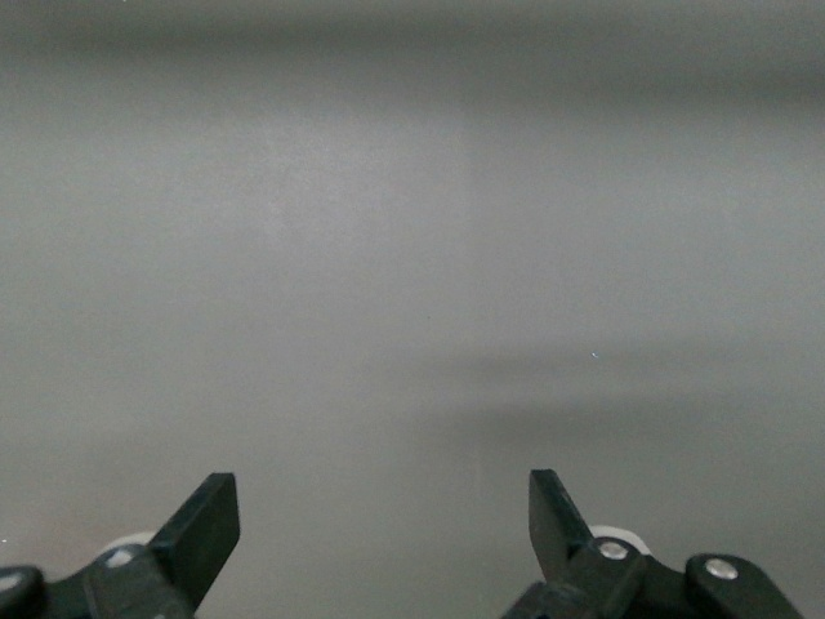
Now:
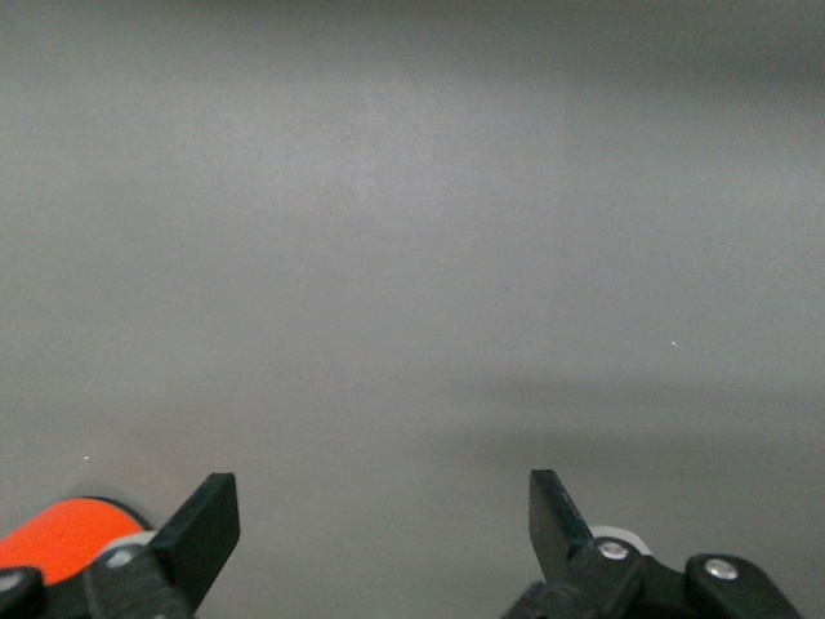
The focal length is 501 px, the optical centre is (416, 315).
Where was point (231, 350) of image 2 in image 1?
[154, 407]
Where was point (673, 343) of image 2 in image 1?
[591, 355]
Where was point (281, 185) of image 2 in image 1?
[188, 234]
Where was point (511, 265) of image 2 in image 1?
[429, 294]
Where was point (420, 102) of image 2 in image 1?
[322, 141]
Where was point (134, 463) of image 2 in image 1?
[60, 537]
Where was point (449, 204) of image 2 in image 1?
[361, 240]
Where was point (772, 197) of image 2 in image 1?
[666, 209]
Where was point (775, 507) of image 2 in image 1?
[699, 497]
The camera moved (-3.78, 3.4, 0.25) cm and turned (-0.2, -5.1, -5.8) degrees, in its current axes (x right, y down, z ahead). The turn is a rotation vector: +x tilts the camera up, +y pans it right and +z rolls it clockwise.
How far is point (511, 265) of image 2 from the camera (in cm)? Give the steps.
Same point in image 1: (429, 294)
Lens distortion: small
Without the rotation = (429, 294) rotated by (0.2, 5.1, 5.8) degrees = (476, 296)
Parallax in x = 476 − 511 = -35 px
Pixels from centre = 476 − 416 = 60 px
Depth = (focal length × move right − pixels from centre × move ahead) / parallax = (501 × (-3.78) − 60 × 0.25) / (-35) = (-1893.78 − 15) / (-35) = -1908.78 / (-35) = 54.5 cm
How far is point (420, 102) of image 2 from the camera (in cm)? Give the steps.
Same point in image 1: (322, 141)
Lens distortion: small
Without the rotation = (322, 141) rotated by (0.2, 5.1, 5.8) degrees = (385, 135)
Parallax in x = 385 − 420 = -35 px
Pixels from centre = 385 − 416 = -31 px
Depth = (focal length × move right − pixels from centre × move ahead) / parallax = (501 × (-3.78) − (-31) × 0.25) / (-35) = (-1893.78 − (-7.75)) / (-35) = -1886.03 / (-35) = 53.9 cm
